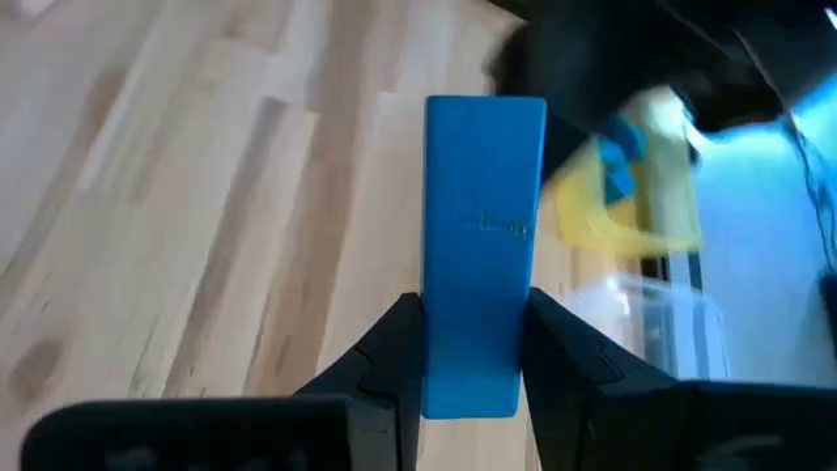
The longest measurement of the blue bar block is around 7.1 centimetres.
The width across the blue bar block works out to 2.3 centimetres.
The z-distance from the camera to the blue bar block is 8.9 centimetres.
